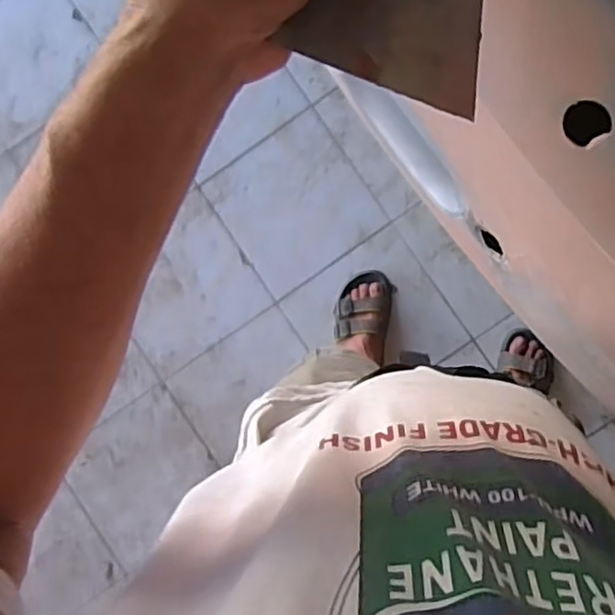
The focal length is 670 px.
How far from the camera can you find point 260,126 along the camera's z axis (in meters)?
1.418

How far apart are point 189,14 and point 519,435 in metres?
0.264

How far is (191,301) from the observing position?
4.901 feet

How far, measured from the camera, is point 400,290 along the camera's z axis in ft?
4.604

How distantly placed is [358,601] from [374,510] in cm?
6.1

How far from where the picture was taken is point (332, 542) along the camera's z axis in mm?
289

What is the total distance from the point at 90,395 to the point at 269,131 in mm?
1168

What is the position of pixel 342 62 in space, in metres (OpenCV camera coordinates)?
(0.018, -0.111, 0.300)

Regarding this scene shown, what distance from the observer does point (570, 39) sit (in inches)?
12.58

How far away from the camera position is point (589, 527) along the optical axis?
31.4cm

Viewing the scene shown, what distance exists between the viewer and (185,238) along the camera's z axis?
1491mm

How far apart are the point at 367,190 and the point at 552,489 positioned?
1.121m

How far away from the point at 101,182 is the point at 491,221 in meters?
0.291

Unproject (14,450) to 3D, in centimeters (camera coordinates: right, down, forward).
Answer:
(-11.9, 5.9, 31.7)

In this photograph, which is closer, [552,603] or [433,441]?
[552,603]

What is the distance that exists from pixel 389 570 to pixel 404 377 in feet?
0.630

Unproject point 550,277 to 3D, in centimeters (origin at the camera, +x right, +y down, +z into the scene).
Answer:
(17.4, -2.2, 45.7)

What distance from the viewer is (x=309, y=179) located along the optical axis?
142.4 centimetres

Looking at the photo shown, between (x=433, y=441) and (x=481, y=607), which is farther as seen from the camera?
(x=433, y=441)

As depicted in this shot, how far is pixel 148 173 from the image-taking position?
29.3 cm
